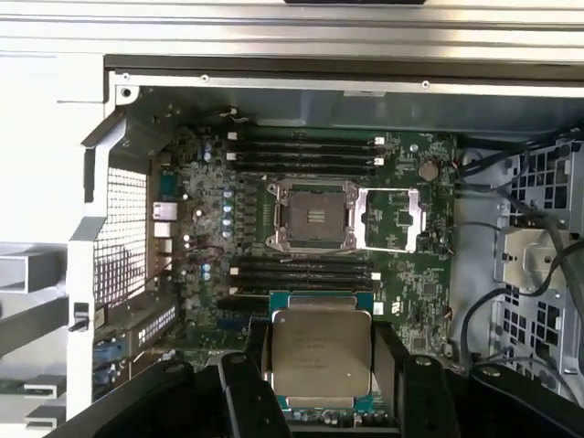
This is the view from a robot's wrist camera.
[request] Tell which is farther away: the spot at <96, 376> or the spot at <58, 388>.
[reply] The spot at <58, 388>.
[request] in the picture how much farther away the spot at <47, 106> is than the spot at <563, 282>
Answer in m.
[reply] About 0.109 m.
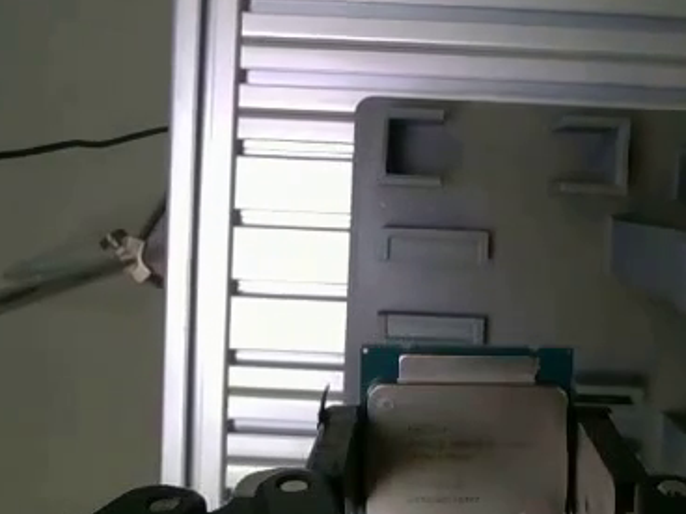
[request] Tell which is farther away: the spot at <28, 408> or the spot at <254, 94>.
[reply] The spot at <28, 408>.
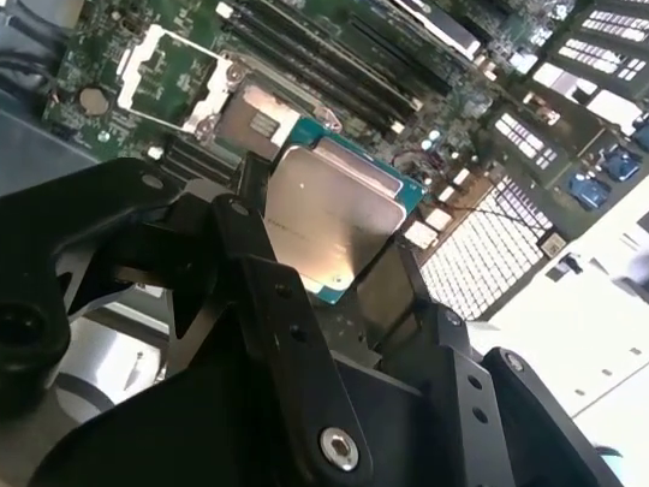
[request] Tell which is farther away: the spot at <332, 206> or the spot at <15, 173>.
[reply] The spot at <15, 173>.
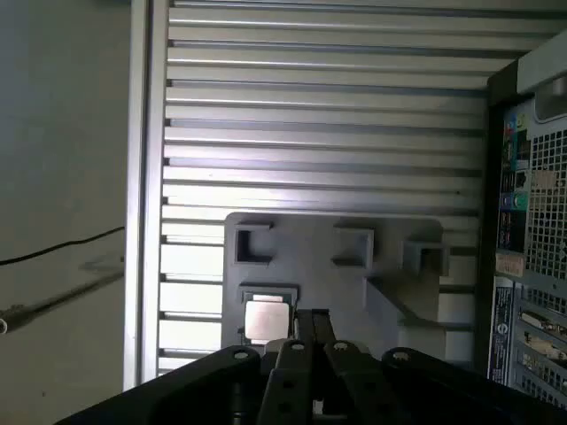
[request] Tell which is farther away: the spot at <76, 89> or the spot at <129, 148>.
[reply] The spot at <76, 89>.
